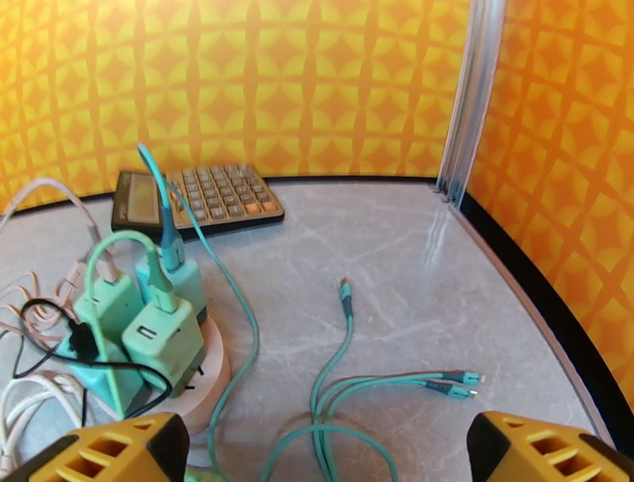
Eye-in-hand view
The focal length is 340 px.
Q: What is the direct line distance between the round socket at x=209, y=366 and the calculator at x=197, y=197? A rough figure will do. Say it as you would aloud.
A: Twenty-two centimetres.
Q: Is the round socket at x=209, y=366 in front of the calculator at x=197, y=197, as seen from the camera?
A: Yes.
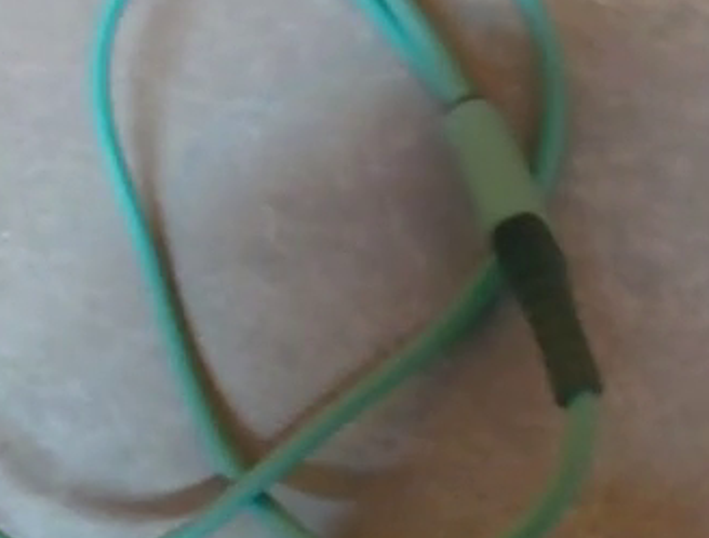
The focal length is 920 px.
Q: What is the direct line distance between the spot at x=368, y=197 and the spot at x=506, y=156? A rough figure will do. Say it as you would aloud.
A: Three centimetres.
